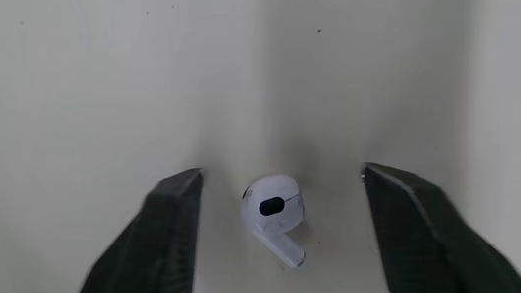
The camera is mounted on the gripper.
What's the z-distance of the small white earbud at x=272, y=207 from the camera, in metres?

0.101 m

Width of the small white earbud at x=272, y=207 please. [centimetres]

1.5 cm

